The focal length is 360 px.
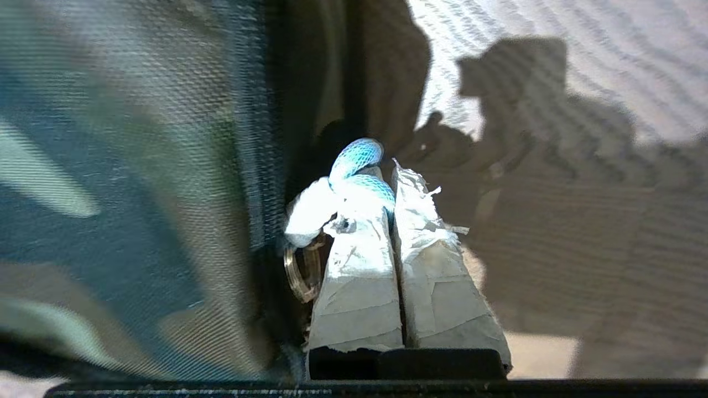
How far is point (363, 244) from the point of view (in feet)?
0.286

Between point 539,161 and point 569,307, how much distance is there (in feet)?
0.406

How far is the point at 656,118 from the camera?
0.716 feet

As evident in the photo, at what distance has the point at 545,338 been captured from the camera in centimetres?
28.8

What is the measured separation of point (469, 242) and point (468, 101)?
10.7 centimetres

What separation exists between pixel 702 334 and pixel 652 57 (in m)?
0.211

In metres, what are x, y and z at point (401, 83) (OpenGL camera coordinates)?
(0.033, 0.082, -0.245)

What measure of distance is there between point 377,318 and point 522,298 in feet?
0.822

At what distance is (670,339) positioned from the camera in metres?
0.267

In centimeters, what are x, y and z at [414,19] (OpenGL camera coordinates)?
(3.9, 11.9, -23.0)

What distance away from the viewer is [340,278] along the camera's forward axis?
8.0 cm

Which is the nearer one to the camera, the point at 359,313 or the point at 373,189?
the point at 359,313

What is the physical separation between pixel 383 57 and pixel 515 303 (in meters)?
0.217

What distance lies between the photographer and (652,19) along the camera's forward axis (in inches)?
7.93

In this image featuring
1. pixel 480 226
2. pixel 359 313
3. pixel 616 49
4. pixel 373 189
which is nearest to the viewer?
pixel 359 313

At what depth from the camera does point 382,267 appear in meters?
0.082

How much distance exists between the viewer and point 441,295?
0.077 m

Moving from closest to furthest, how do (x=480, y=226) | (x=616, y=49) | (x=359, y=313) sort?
1. (x=359, y=313)
2. (x=616, y=49)
3. (x=480, y=226)

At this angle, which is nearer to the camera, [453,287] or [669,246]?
[453,287]

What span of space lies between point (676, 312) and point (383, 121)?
26.1cm

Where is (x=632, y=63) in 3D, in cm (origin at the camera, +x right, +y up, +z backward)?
(17.0, 8.4, -21.1)

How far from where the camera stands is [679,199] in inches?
9.12
